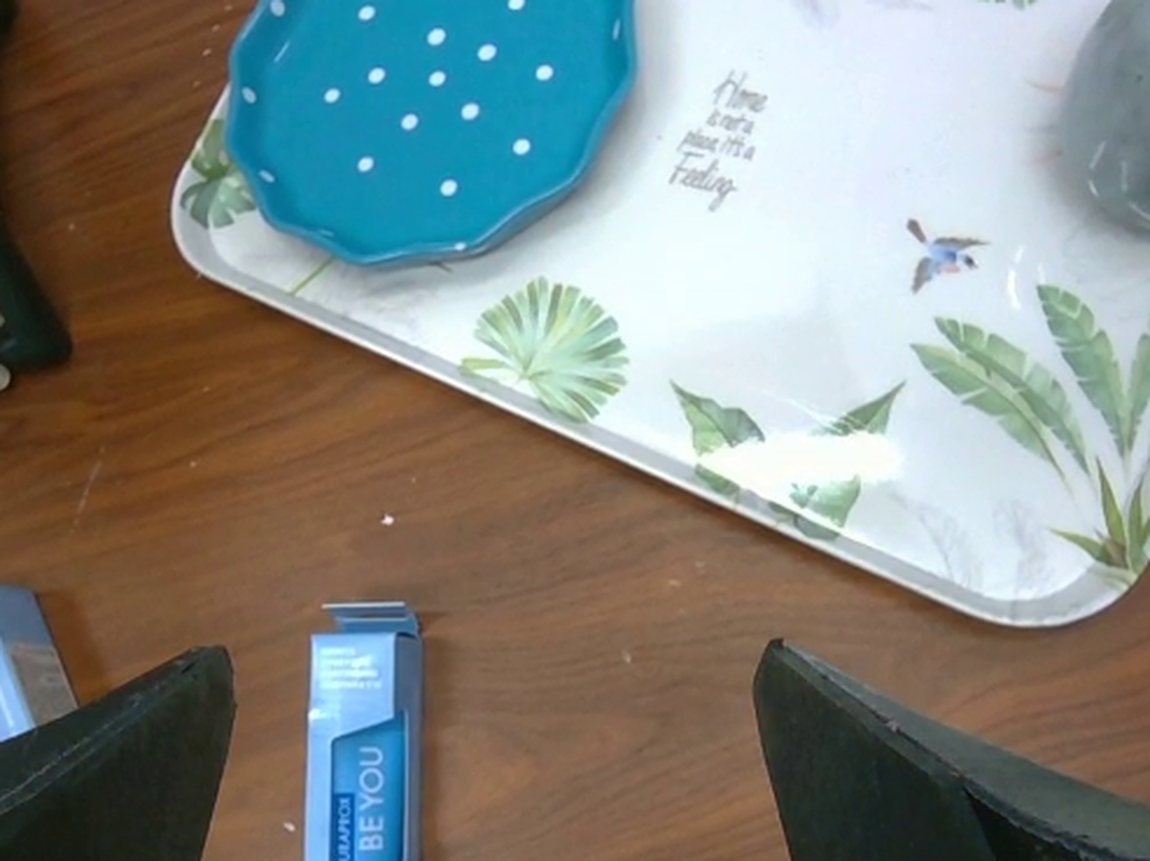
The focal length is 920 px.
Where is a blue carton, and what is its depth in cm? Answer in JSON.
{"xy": [369, 659], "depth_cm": 36.5}
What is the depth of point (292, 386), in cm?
43.1
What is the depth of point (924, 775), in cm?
9.0
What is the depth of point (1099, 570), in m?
0.33
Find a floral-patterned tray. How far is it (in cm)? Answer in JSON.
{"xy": [831, 297], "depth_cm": 37.2}
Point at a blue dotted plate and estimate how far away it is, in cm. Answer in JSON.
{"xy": [416, 120], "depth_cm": 41.9}
